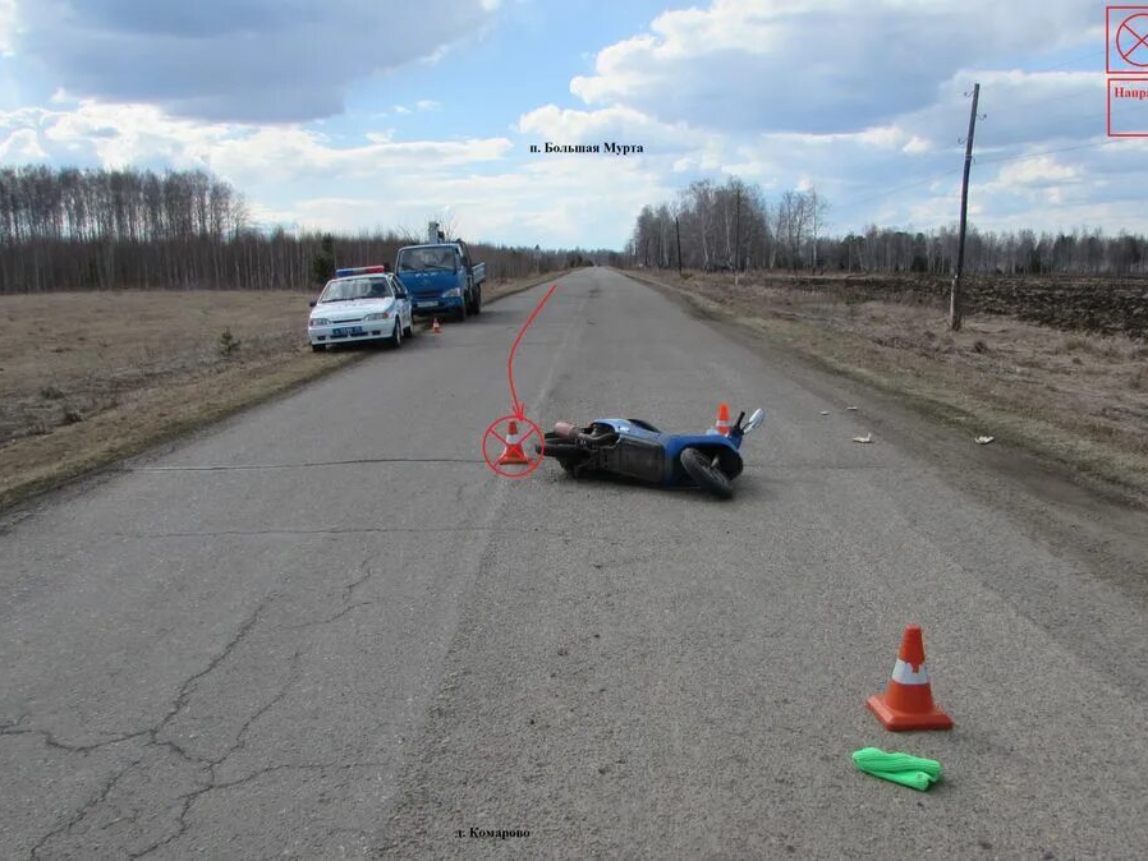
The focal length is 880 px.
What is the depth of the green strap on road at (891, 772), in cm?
328.7
